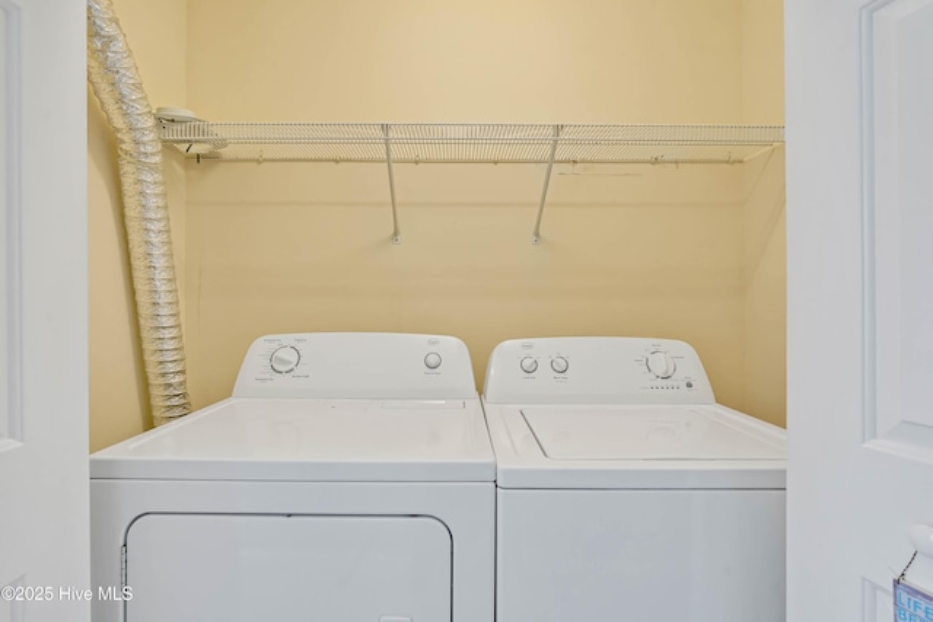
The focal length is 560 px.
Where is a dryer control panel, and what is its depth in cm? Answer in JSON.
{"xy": [356, 367], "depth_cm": 150.4}
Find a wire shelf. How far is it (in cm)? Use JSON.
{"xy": [474, 144], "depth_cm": 159.6}
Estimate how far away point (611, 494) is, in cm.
95.8
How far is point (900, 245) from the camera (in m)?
0.745
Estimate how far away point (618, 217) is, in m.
1.720
